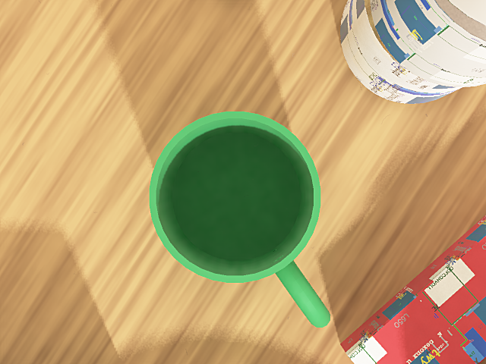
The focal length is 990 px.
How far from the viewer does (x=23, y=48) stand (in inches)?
20.37

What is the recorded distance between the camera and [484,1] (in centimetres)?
27.1

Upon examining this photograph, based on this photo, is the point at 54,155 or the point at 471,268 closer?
the point at 471,268

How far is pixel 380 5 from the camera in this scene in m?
0.378

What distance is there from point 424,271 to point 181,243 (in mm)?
136

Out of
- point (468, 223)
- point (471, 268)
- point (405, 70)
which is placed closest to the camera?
point (405, 70)

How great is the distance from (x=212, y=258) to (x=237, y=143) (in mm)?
62

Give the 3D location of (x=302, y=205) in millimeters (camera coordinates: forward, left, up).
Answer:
(491, -30, -11)

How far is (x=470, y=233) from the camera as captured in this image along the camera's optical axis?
0.504m

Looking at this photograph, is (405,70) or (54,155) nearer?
(405,70)

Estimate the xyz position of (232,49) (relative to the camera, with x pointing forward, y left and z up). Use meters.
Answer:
(0.517, 0.005, 0.069)

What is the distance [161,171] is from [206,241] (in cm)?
10.0

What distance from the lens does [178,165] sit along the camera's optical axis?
0.498 meters

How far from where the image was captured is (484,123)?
20.35 inches

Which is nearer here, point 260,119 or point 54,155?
point 260,119

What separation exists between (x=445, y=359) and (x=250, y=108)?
0.160 metres

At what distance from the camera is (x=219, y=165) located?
1.681 feet

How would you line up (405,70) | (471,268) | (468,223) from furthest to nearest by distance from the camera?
(468,223) → (471,268) → (405,70)

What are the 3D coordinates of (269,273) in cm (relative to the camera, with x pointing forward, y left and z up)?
(41.6, -1.1, -3.8)

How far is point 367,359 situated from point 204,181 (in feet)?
0.403

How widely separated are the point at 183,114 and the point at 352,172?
93mm

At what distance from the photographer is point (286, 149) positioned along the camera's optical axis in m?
0.476

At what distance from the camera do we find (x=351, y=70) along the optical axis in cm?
51.7
